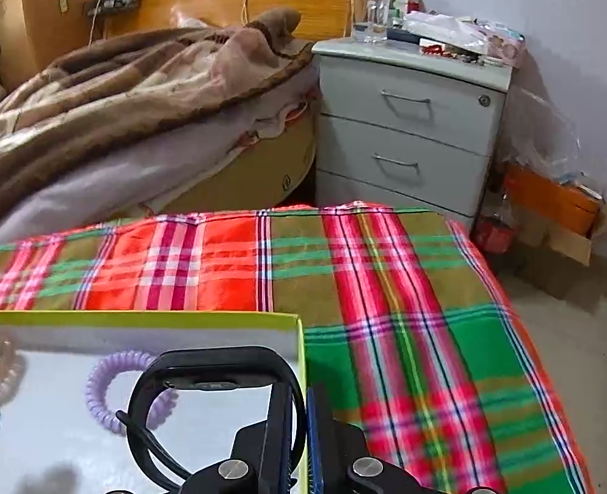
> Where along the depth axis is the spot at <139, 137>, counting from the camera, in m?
About 0.520 m
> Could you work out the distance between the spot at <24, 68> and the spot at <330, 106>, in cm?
About 177.0 cm
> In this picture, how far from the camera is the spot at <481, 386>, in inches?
About 7.2 in
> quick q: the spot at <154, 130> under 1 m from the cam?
Yes
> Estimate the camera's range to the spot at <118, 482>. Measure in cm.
About 13.9 cm
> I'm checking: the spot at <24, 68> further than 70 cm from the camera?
Yes
